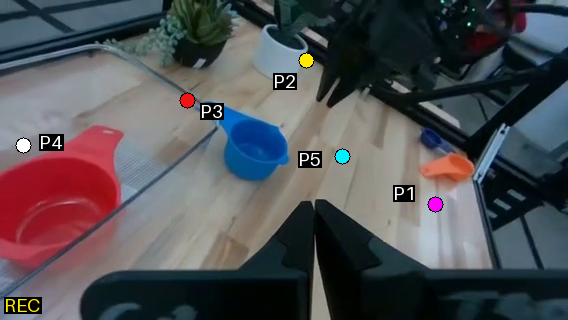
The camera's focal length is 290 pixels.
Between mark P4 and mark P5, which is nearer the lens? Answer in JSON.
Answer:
{"value": "mark P4"}
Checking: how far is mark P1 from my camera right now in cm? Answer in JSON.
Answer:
{"value_cm": 52.4}
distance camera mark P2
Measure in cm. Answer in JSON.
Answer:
{"value_cm": 71.5}
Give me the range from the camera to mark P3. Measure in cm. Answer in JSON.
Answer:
{"value_cm": 44.0}
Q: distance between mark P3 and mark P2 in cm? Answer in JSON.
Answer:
{"value_cm": 37.6}
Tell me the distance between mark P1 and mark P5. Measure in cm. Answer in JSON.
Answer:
{"value_cm": 19.6}
